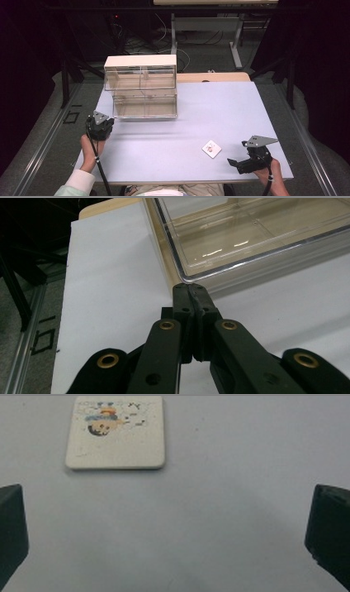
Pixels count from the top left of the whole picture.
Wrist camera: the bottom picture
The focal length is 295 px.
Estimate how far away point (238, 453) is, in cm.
17.6
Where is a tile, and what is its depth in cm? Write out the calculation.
Position in the image: (116, 431)
Edges: (70, 430), (164, 430)
Size in pixels = 164 − 70 = 94 px
True size ≈ 5.8 cm
Depth = focal length × true size / size in pixels = 295 × 5.8 / 94 = 18.2 cm
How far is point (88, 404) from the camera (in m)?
0.192
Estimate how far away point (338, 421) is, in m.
0.186
